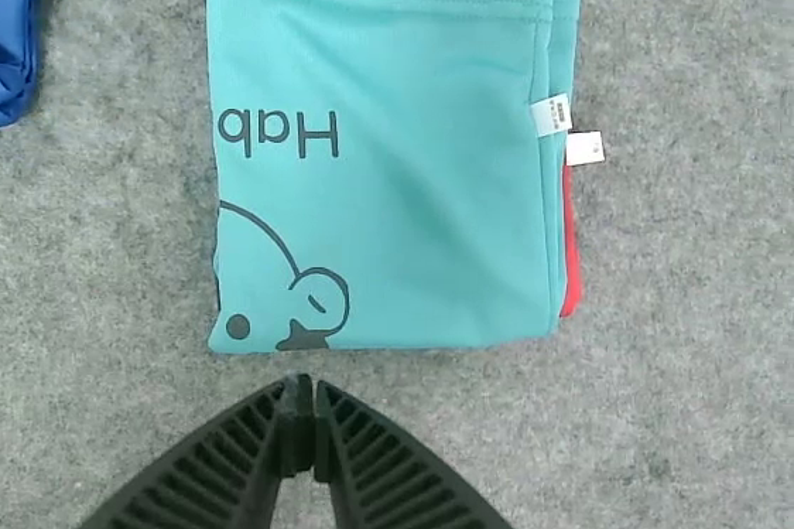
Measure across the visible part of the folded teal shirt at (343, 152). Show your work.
True size ≈ 14.2 cm
Opposite edges: (215, 152), (567, 152)
Apparent size = 567 − 215 = 352 px
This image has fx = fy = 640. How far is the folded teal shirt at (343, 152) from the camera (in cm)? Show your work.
Distance from the camera = focal length × true size ÷ apparent size = 640 × 14.2 ÷ 352 = 25.8 cm
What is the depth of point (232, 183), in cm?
25.4
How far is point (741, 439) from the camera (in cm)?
33.5
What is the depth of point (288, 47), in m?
0.25
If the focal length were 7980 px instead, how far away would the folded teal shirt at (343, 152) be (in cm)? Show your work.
Distance from the camera = focal length × true size ÷ apparent size = 7980 × 14.2 ÷ 352 = 321.9 cm
